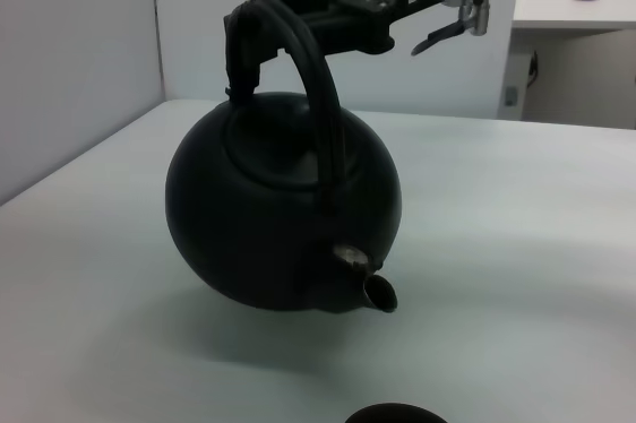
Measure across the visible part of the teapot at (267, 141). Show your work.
Physical size: about 11.0 cm
Edges: (191, 129), (393, 161)
Size in pixels = sqrt((393 - 191)^2 + (161 - 129)^2) = 205 px
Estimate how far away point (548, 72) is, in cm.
164.4
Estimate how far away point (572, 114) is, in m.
1.681
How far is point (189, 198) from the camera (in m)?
0.350
